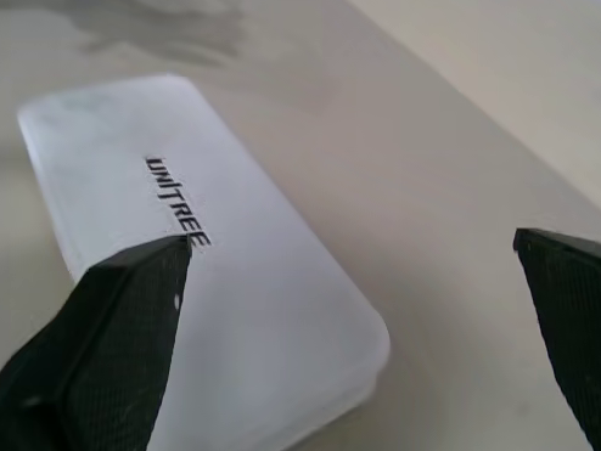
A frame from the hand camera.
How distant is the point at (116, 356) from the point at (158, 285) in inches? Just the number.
0.7
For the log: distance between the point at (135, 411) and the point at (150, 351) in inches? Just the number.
0.4
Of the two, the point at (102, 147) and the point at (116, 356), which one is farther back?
point at (102, 147)
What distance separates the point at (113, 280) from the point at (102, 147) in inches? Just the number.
6.0
